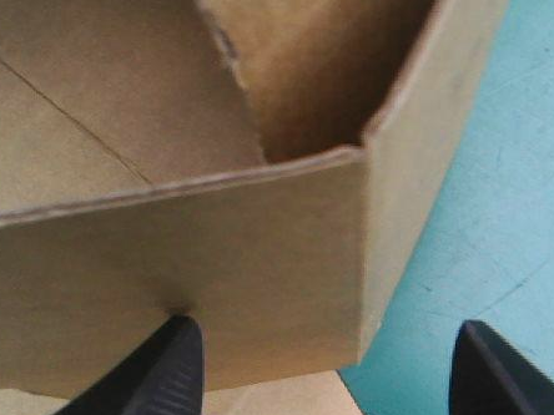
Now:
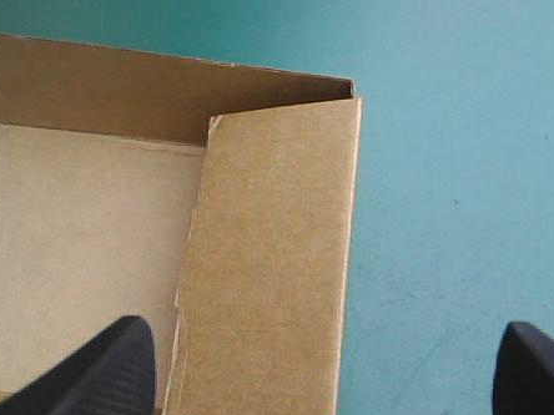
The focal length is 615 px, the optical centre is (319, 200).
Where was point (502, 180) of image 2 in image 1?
out of view
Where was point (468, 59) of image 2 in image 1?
out of view
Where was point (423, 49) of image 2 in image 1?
out of view
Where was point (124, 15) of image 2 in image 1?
out of view
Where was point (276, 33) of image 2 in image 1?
out of view
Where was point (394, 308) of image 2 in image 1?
out of view
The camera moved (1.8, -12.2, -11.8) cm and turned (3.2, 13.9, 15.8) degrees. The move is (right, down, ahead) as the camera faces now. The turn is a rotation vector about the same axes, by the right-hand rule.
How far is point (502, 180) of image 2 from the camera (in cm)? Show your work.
In image 1: out of view, so can't triangulate
Depth ≈ 44.6 cm
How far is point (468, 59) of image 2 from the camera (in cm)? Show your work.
In image 1: out of view, so can't triangulate
Depth ≈ 47.5 cm
